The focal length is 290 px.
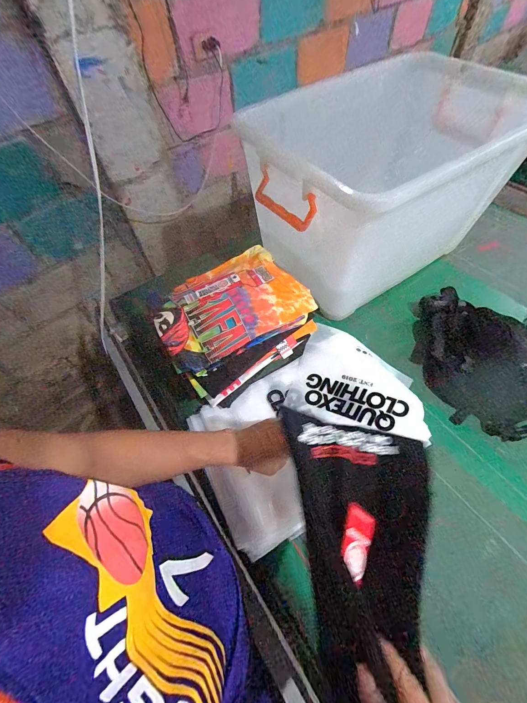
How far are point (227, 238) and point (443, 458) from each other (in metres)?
1.474

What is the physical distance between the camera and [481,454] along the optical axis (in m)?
0.543

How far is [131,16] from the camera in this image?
2.700 ft

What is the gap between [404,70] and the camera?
0.740 meters

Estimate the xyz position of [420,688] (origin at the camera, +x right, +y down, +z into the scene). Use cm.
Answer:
(11.5, 24.6, 21.1)

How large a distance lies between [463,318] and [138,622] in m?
0.775

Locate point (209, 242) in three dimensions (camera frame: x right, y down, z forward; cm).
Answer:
(-29.8, -60.3, 157.7)

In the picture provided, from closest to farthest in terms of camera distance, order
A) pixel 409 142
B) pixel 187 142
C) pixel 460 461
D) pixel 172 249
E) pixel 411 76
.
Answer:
pixel 460 461 < pixel 411 76 < pixel 409 142 < pixel 187 142 < pixel 172 249

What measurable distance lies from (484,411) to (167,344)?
0.634 metres

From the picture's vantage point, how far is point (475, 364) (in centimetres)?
61.0

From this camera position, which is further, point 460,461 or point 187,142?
point 187,142

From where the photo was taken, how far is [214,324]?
1.754ft

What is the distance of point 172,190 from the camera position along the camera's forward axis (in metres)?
1.283

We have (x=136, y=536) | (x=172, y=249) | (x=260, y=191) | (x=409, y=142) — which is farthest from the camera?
(x=172, y=249)

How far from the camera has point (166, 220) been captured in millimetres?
1373

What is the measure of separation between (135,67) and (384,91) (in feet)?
2.756

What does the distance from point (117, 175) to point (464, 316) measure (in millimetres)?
1326

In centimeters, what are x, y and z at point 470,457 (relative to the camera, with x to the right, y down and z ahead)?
(39.2, 20.0, 54.3)

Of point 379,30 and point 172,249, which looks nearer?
point 172,249

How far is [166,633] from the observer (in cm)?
27.4

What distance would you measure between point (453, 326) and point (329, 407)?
1.215 ft

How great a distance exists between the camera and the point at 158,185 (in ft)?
4.097

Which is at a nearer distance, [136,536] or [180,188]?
[136,536]
